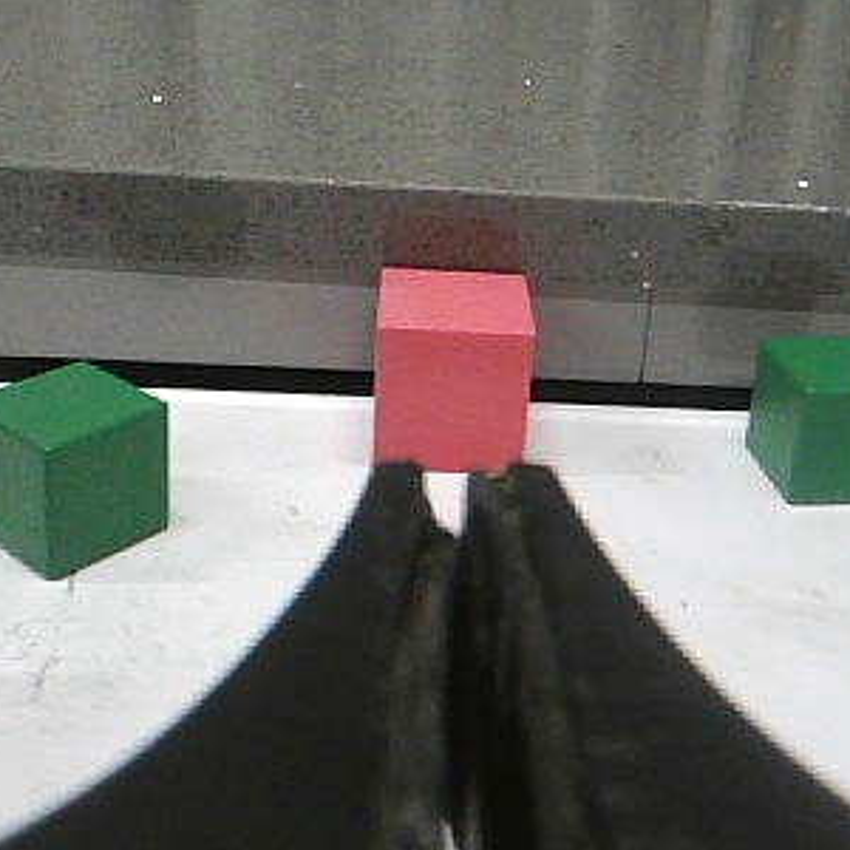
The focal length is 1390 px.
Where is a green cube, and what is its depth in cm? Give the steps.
Pixel: (63, 443)
Endpoints: (66, 366), (66, 573)
Span in the image = 573 - 366 = 207 px
Actual span ≈ 7.1 cm
Depth = focal length × actual span / span in the image = 1390 × 7.1 / 207 = 47.7 cm
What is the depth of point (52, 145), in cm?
58.2
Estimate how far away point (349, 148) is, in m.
0.609
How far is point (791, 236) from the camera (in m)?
0.578
